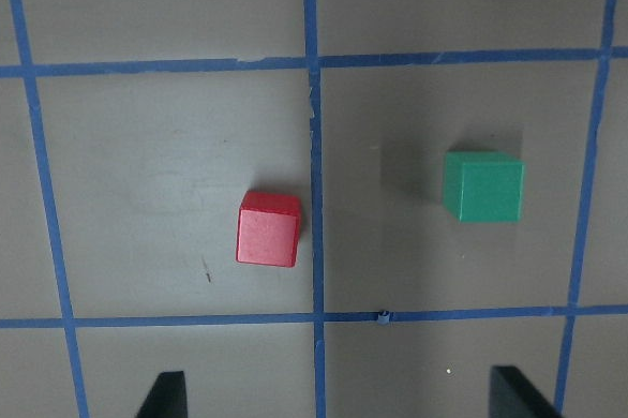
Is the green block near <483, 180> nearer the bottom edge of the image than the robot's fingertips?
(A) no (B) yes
(A) no
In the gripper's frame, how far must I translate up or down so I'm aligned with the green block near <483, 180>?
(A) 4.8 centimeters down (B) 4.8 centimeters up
(B) 4.8 centimeters up
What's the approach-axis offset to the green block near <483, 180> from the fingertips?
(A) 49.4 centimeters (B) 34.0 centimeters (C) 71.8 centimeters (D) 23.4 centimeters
(D) 23.4 centimeters
